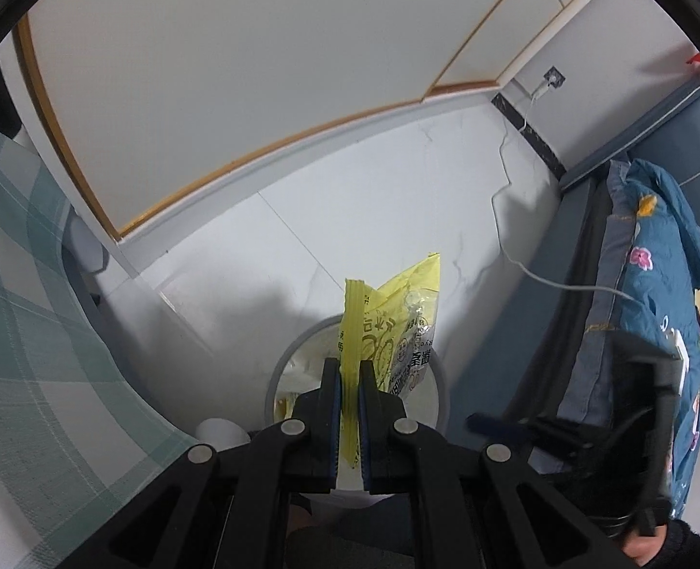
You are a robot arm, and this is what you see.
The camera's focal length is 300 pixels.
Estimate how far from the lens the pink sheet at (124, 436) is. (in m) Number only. no pink sheet in this image
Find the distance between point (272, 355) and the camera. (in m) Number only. 0.491
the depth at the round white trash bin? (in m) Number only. 0.320
